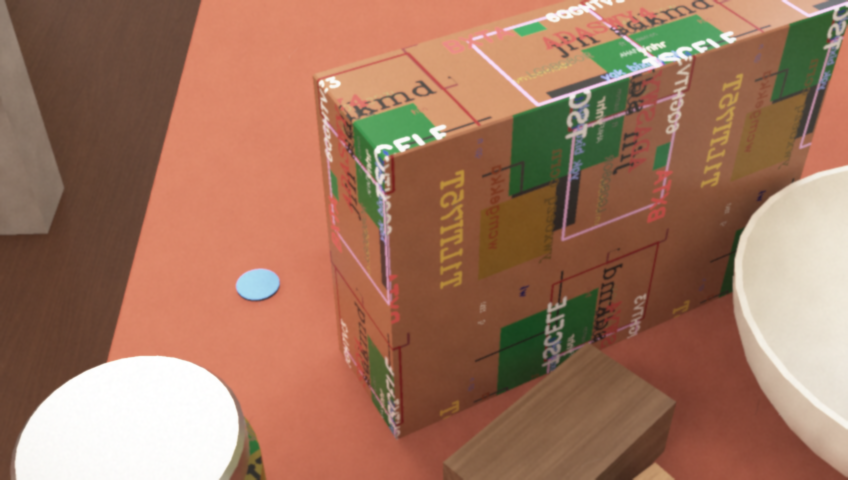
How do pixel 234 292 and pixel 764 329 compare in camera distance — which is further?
pixel 234 292

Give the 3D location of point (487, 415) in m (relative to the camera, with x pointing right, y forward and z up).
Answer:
(0.029, 0.470, -0.081)

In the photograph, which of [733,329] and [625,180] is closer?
[625,180]

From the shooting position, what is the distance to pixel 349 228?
1.365ft

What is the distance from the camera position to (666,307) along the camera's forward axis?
0.50 meters

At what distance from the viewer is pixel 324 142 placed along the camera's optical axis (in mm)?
408

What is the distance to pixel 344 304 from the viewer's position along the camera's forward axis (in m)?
0.46

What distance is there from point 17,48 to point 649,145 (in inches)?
65.31

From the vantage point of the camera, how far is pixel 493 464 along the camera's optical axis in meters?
0.41

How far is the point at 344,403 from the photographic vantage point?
0.48 m

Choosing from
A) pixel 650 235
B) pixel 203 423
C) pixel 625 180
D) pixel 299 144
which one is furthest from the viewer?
pixel 299 144

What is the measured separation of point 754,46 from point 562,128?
0.306 feet

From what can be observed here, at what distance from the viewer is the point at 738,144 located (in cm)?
45.0

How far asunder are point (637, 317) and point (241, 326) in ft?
0.65

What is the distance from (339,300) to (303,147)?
181mm

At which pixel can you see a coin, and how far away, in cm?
(258, 285), 53.2 cm

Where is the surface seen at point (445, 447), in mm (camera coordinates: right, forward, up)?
(10, 457, -93)

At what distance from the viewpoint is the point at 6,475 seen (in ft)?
5.07
